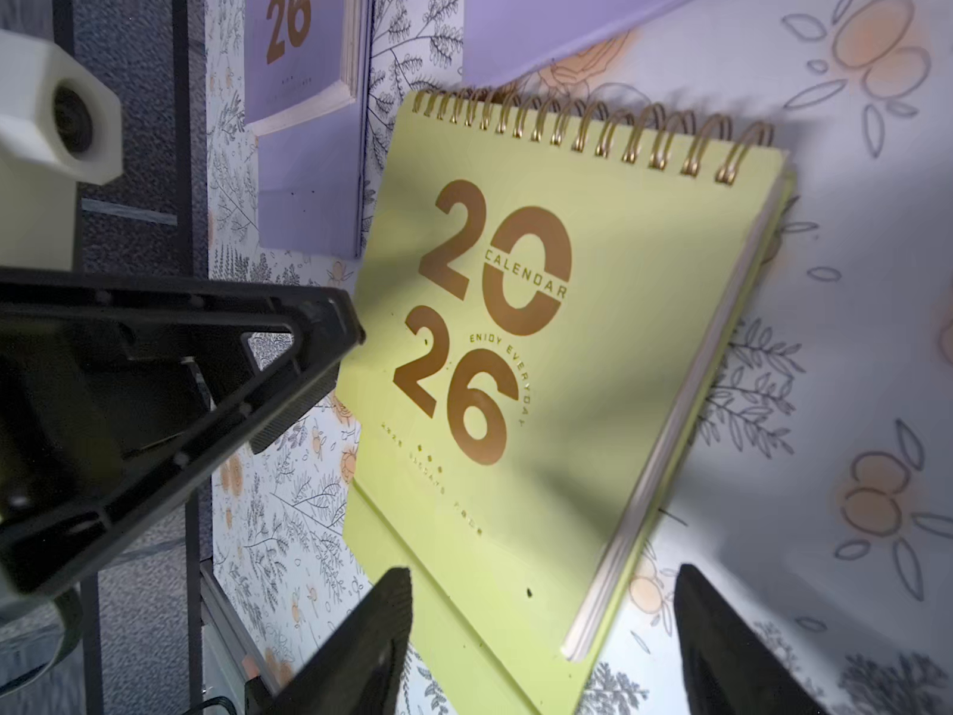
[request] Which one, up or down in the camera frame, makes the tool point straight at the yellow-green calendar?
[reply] Up.
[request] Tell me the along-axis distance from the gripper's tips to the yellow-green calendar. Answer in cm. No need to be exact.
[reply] About 6 centimetres.
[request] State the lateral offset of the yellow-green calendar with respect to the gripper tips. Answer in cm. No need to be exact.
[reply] Right by 1 centimetre.
